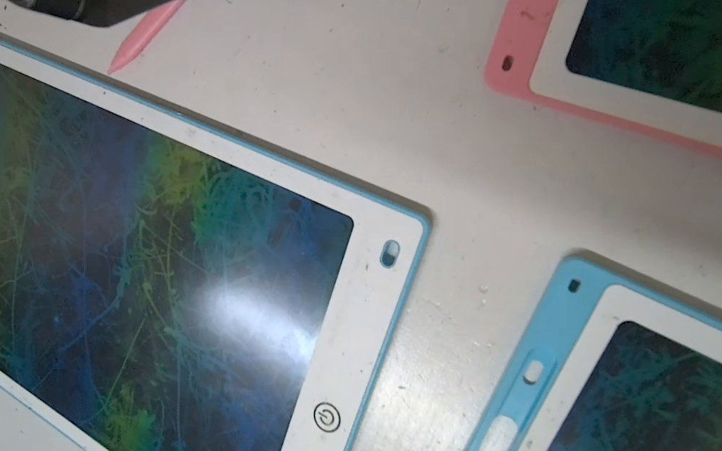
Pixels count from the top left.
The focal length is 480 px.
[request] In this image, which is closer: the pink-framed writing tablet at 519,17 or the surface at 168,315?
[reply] The pink-framed writing tablet at 519,17
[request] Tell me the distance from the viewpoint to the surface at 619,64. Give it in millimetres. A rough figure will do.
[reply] About 169mm
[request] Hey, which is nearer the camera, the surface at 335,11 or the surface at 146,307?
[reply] The surface at 335,11
